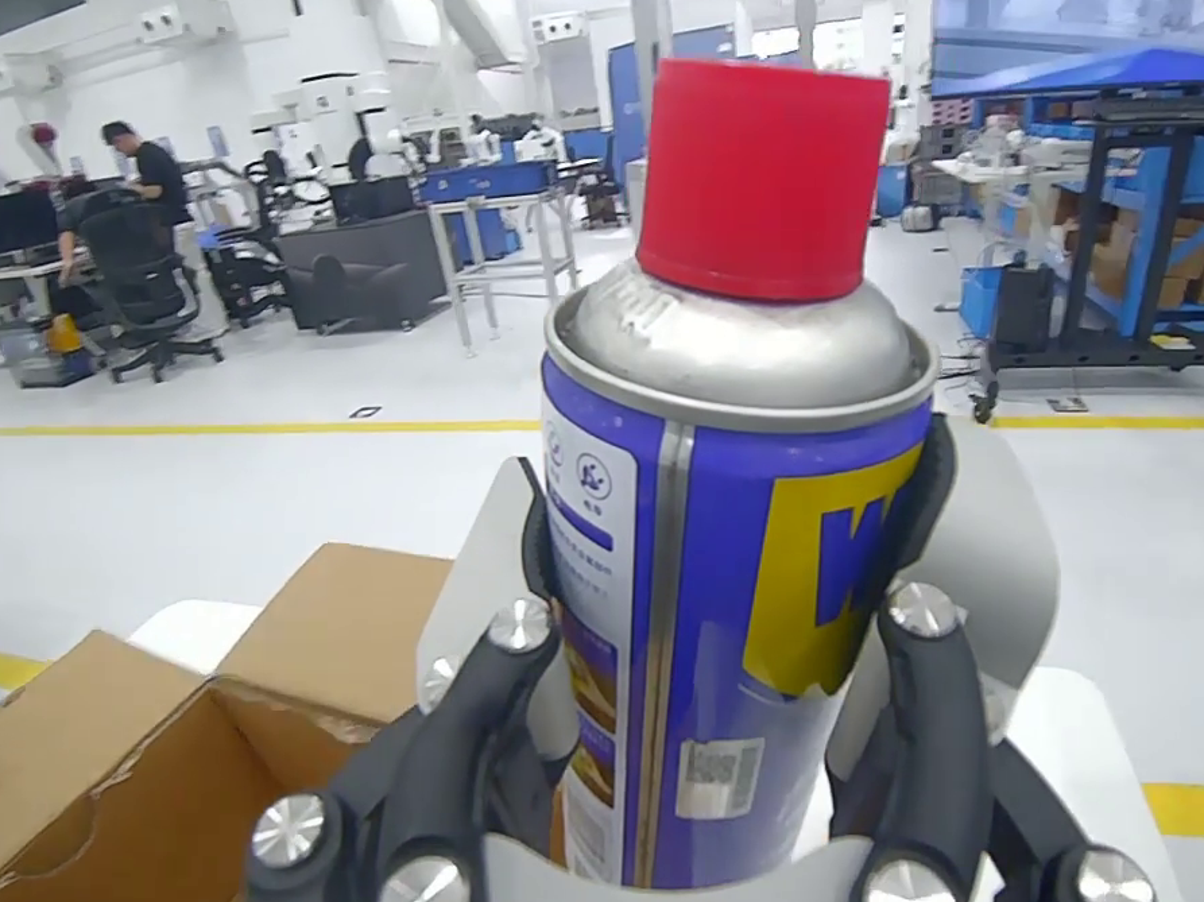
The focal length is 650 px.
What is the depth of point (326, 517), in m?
2.122
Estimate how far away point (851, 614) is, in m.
0.101
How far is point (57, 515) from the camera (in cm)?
221.7
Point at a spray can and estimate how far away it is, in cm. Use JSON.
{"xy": [736, 402], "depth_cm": 8.4}
